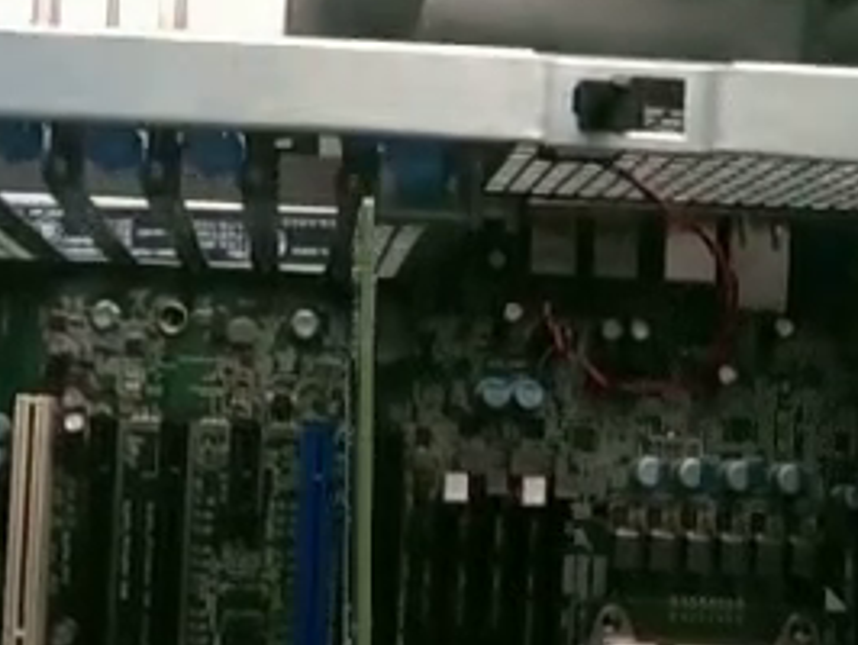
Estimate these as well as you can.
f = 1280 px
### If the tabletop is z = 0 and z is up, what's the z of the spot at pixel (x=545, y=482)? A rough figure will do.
About 2 cm.

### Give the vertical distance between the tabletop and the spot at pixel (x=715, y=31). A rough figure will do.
About 0 cm.

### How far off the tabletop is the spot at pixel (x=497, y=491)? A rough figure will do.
About 2 cm.

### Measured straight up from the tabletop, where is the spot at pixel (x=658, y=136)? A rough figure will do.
About 16 cm.

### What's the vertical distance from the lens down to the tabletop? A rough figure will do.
About 38 cm.

